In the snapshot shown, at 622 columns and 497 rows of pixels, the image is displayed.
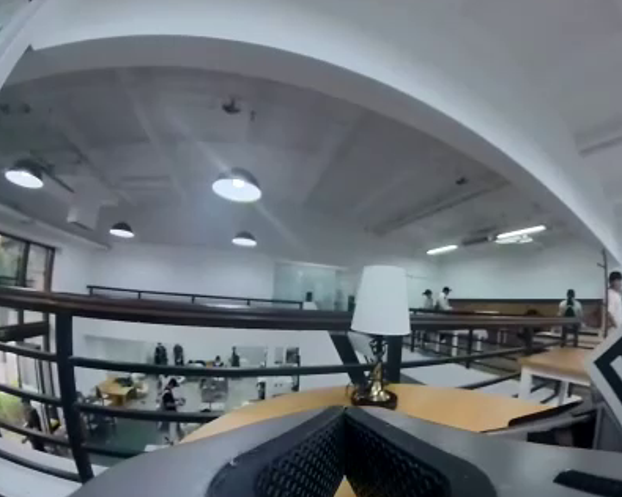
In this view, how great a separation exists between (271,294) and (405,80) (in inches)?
204.84

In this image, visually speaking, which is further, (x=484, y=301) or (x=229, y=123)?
(x=484, y=301)

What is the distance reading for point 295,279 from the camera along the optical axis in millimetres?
5844

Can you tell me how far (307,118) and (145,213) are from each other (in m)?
4.277

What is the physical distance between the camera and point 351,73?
1.056 metres

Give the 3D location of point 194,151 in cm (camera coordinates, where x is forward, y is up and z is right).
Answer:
(381.0, 164.6, -193.8)

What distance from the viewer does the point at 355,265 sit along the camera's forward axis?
6099 millimetres

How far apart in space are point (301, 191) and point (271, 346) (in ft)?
11.964

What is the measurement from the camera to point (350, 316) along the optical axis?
898 millimetres

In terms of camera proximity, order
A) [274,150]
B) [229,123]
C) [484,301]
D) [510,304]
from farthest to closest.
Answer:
[484,301]
[510,304]
[274,150]
[229,123]

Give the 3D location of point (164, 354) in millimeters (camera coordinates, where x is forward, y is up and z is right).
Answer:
(4725, -2287, -3414)

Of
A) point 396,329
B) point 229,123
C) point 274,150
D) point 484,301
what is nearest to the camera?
point 396,329

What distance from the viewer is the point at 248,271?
5.655 metres

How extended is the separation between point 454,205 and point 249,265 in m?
4.738

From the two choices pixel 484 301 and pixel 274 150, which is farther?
pixel 484 301

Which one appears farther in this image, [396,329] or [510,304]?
[510,304]

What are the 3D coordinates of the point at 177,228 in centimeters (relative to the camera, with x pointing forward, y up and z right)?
(520.3, 51.3, -303.3)

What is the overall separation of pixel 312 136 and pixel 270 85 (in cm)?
99.0

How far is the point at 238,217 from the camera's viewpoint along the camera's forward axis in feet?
18.028

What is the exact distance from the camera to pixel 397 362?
2.970 feet

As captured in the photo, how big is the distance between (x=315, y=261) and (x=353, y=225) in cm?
139.7

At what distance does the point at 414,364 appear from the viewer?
93.6 centimetres

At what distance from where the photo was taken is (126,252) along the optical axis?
493.2cm
